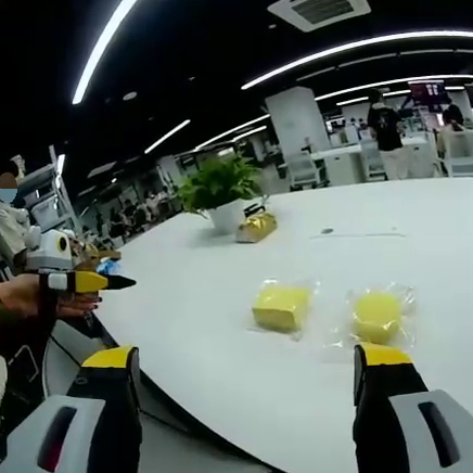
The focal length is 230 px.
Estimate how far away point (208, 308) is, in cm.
51.0
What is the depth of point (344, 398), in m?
0.22
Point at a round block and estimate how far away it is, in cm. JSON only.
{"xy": [375, 315], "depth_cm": 27.4}
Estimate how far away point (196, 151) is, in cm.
520.3
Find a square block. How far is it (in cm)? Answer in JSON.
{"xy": [280, 308], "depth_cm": 36.5}
